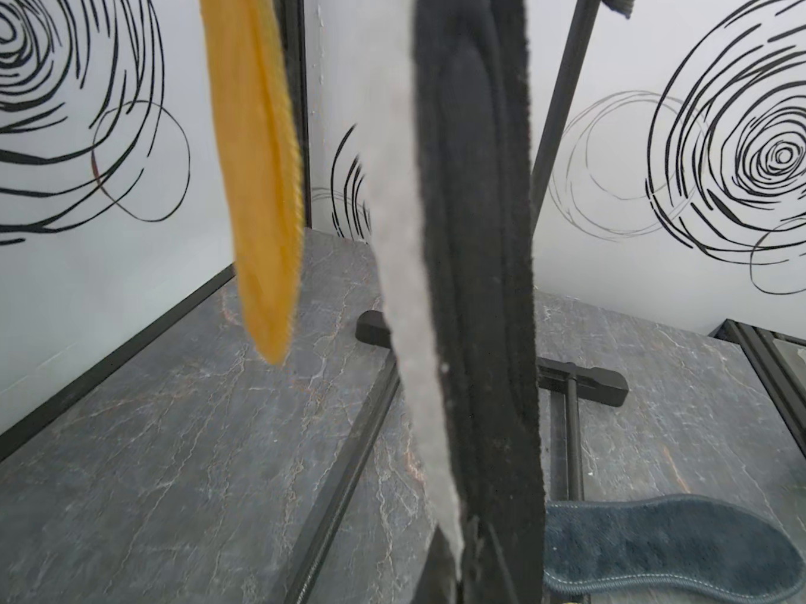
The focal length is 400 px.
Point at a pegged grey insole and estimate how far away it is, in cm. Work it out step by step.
Location: (689, 542)
Endpoints: (673, 587), (679, 495)
Size in the image = sqrt((679 - 673)**2 + (587 - 495)**2) = 92 px
True size ~ 7.6 cm
Distance from the camera = focal length * true size / size in the image = 400 * 7.6 / 92 = 33.0 cm
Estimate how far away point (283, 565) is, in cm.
27.5
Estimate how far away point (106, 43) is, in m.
0.366
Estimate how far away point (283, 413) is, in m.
0.367
